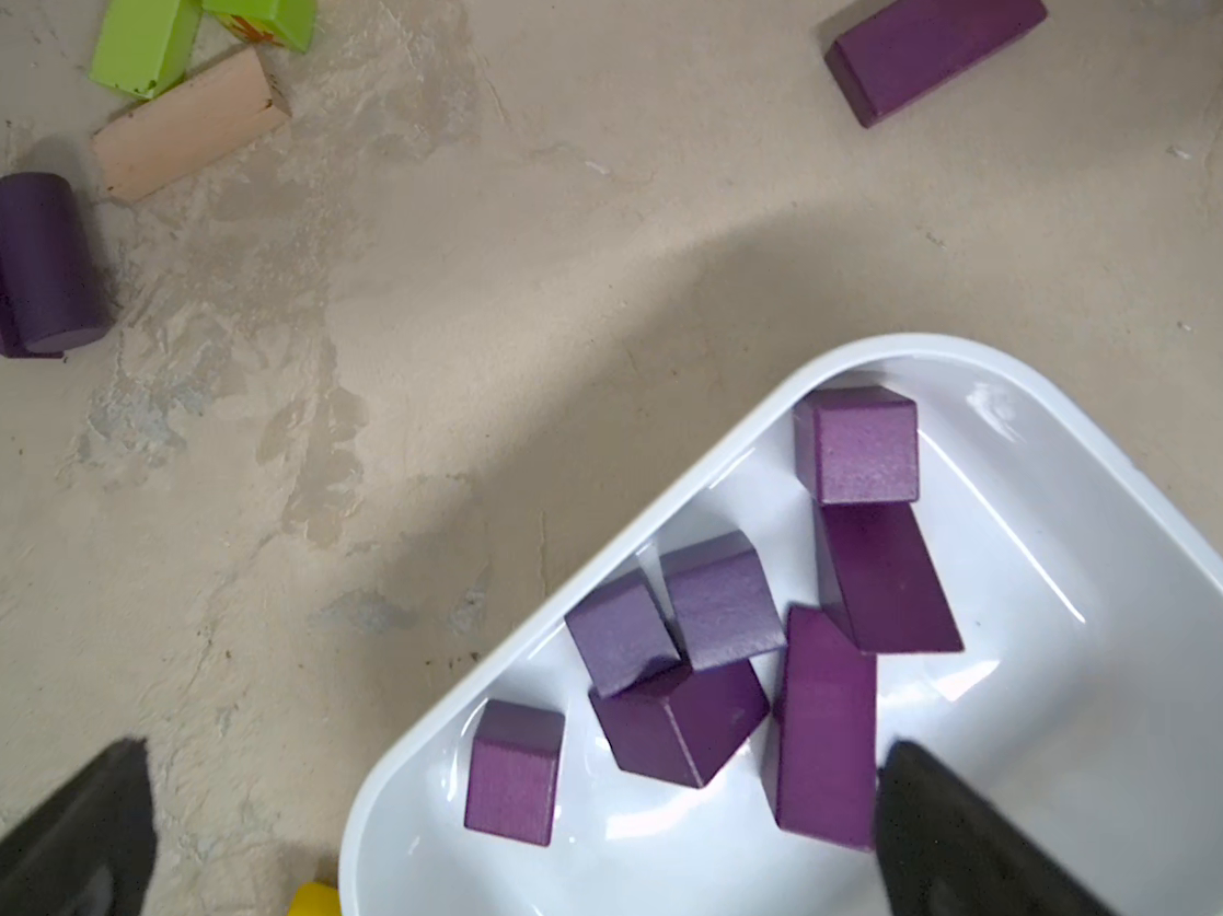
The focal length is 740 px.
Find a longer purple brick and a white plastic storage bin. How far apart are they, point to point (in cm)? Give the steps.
Longer purple brick: pixel (818, 756), depth ≈ 23.2 cm
White plastic storage bin: pixel (1125, 707), depth ≈ 22.9 cm
Offset in the image plane ≈ 9.6 cm
Depth offset = 23.2 - 22.9 = 0.3 cm
Total distance = sqrt(offset in the image plane^2 + depth offset^2) = sqrt(9.6^2 + 0.3^2) = 9.6 cm
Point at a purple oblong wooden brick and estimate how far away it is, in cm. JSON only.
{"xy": [971, 9], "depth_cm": 23.5}
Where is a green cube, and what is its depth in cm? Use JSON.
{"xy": [153, 9], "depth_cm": 27.9}
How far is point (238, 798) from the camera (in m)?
0.287
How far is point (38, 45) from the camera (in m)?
0.304
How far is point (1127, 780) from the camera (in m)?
0.217
